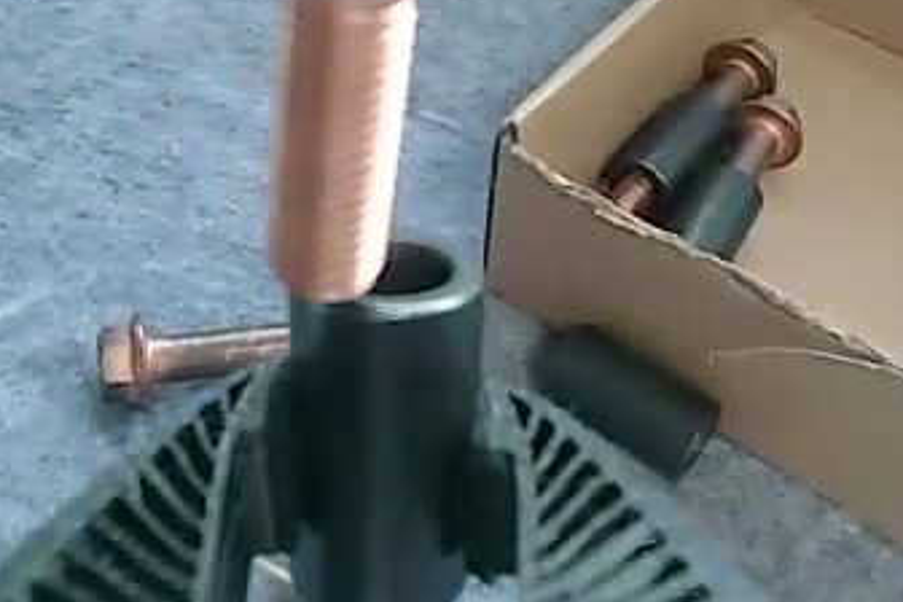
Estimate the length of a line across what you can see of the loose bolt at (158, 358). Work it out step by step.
Actual span ≈ 3.5 cm
Edge pixels: (98, 358), (264, 358)
Span in pixels = 264 - 98 = 166 px
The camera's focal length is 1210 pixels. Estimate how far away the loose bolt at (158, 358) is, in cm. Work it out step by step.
Distance = focal length * actual span / span in pixels = 1210 * 3.5 / 166 = 25.5 cm
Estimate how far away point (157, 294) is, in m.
0.282
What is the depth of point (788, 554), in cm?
24.7
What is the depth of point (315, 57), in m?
0.098
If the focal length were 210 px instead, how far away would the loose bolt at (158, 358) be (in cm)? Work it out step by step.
Distance = focal length * actual span / span in pixels = 210 * 3.5 / 166 = 4.4 cm
